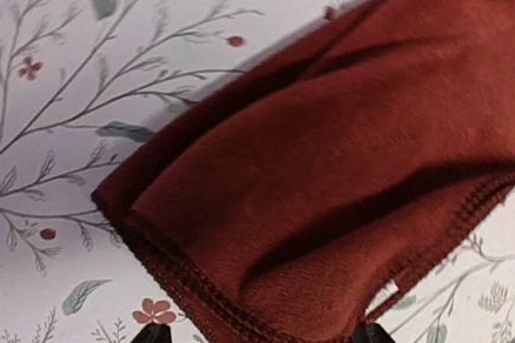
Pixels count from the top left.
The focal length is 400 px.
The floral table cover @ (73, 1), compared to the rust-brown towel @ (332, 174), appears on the left side in the image.
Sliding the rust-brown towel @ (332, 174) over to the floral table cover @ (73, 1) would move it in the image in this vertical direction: up.
